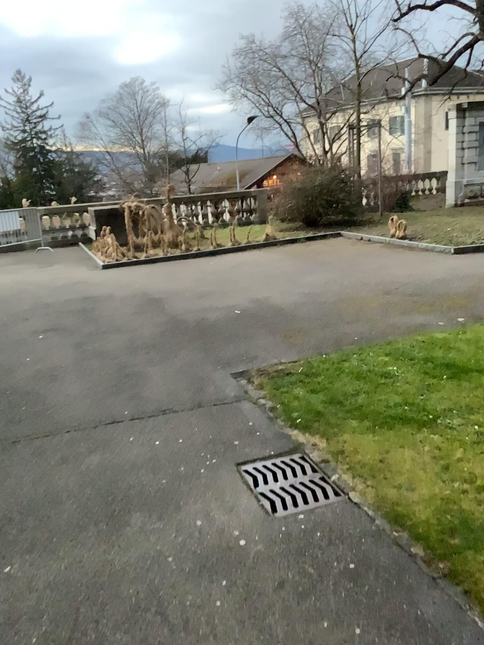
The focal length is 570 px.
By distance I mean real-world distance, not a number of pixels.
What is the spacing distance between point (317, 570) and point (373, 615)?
290mm

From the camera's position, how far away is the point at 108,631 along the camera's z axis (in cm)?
198

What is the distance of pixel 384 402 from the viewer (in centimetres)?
361

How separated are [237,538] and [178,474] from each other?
65cm

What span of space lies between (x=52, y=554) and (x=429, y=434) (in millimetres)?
1997

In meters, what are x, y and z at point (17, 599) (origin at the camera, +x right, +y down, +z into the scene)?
(-0.84, 1.05, 2.15)

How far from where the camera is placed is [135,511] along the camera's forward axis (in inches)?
105

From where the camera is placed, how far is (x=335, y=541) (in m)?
2.36

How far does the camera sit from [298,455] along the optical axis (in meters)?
3.11

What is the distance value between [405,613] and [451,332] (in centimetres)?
329

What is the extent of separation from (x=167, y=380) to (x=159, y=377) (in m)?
0.10

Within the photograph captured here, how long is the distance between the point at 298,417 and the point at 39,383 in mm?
2103

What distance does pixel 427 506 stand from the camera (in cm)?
251

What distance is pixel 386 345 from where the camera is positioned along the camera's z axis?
4675 mm

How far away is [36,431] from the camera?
3577 mm

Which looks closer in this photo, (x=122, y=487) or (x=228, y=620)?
(x=228, y=620)

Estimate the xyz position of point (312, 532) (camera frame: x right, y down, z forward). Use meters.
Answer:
(0.30, 0.90, 2.43)

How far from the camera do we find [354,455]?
3018 millimetres

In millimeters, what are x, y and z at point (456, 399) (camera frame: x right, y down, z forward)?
(1325, 475, 3522)
